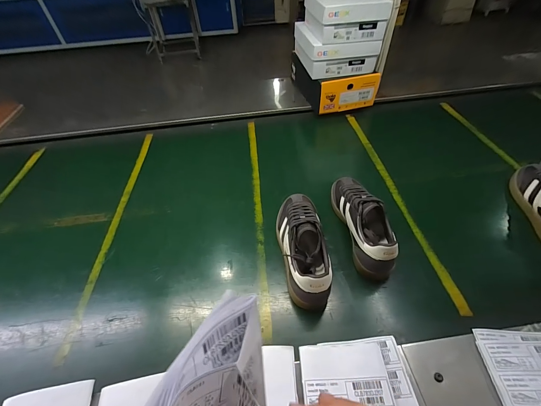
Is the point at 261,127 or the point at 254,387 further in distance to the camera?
the point at 261,127

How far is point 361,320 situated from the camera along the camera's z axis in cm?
89.0

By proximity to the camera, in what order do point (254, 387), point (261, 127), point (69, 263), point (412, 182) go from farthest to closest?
point (261, 127) → point (412, 182) → point (69, 263) → point (254, 387)

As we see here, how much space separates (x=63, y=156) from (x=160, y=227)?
525 millimetres

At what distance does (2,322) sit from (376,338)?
673mm

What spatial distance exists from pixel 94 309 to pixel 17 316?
147 millimetres

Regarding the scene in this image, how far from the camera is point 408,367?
0.387 meters

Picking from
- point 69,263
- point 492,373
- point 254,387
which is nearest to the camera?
point 254,387

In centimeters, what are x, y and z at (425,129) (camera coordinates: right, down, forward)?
(60.7, -28.9, 103.2)

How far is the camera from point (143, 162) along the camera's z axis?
0.812 m

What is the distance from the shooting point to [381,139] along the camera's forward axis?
122.9 centimetres

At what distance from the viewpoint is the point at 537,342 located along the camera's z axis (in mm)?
395

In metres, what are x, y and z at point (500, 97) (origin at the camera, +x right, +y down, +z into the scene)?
(0.808, -0.370, 0.924)

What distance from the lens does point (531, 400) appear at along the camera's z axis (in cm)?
34.7

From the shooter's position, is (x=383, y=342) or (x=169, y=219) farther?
(x=169, y=219)

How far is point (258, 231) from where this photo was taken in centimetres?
60.2

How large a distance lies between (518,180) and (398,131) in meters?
0.576

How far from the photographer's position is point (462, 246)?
666mm

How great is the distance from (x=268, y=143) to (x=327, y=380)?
73.2 cm

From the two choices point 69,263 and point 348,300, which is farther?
point 348,300

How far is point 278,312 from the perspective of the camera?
0.480m

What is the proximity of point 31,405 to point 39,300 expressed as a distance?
22.0cm

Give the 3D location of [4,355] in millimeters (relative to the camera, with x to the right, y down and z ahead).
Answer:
(-456, 262, 453)
